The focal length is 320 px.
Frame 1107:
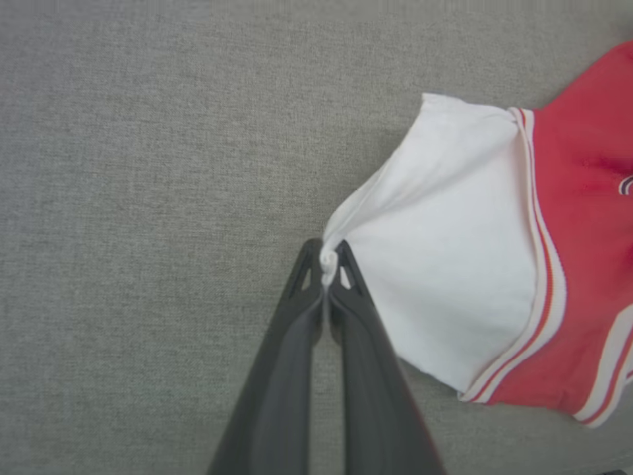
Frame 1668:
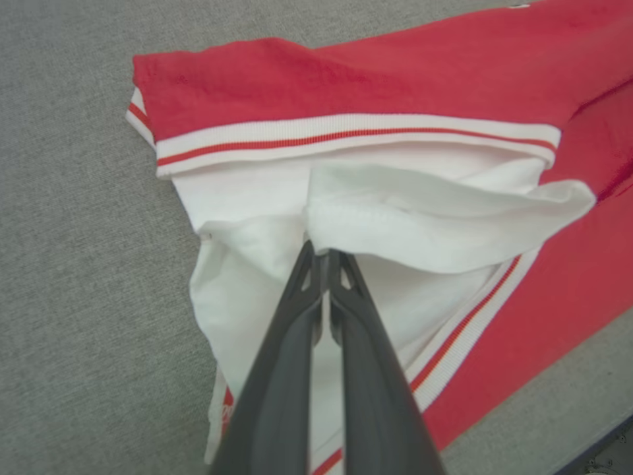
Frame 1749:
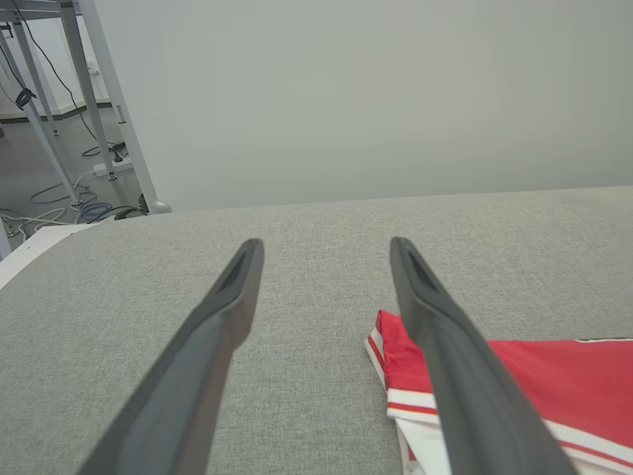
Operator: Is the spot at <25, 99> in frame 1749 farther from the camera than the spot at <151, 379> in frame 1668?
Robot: Yes
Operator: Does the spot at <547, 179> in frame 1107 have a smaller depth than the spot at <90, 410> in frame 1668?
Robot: No
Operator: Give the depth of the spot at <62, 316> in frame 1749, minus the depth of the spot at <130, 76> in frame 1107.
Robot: 0.128m
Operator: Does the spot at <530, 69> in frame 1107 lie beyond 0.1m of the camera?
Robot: Yes
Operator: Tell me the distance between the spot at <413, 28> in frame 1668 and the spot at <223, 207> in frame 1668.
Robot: 0.142m
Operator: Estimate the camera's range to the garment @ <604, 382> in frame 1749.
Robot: 0.209m
